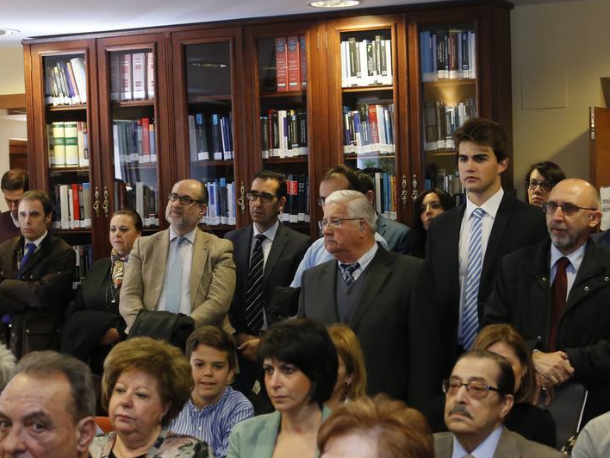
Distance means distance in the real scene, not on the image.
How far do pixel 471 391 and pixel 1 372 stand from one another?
1.48 meters

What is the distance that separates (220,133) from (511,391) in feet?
15.0

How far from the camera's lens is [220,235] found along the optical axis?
24.2ft

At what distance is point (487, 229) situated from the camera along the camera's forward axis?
4546 millimetres

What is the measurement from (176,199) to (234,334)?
74cm

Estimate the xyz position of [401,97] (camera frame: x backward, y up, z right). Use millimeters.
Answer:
(-6867, 796, 581)

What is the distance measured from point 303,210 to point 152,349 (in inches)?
153

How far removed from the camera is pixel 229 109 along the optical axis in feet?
24.0

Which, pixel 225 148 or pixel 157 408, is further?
pixel 225 148

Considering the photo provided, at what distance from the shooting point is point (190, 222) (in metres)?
5.70

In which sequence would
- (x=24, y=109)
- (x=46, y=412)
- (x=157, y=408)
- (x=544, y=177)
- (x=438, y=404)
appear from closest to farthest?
(x=46, y=412) → (x=157, y=408) → (x=438, y=404) → (x=544, y=177) → (x=24, y=109)

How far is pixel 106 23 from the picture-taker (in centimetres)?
731

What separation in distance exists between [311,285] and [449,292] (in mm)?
565

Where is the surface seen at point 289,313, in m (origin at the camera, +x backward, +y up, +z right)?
(-5.04, -0.38, -0.07)

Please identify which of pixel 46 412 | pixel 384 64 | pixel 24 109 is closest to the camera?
pixel 46 412

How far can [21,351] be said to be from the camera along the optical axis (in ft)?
19.7

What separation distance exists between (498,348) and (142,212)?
4.58 m

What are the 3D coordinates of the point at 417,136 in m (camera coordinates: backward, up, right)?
(-6.85, 0.56, 0.68)

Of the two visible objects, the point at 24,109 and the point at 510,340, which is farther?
the point at 24,109

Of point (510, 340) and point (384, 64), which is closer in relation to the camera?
point (510, 340)

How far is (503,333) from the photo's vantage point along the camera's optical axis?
3374 mm

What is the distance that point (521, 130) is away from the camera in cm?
710

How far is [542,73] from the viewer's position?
7.07 meters
